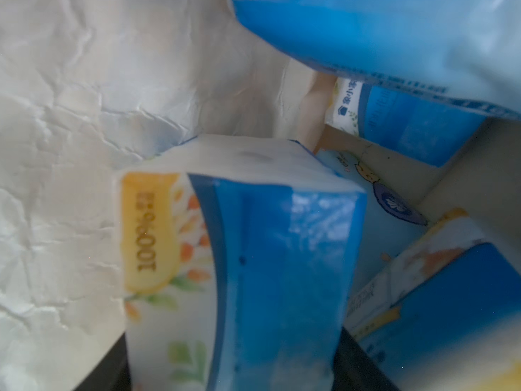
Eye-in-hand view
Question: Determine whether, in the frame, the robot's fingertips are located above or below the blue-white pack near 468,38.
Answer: below

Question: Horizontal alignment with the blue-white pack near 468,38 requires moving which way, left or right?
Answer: right

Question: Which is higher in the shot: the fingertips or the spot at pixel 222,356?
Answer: the fingertips

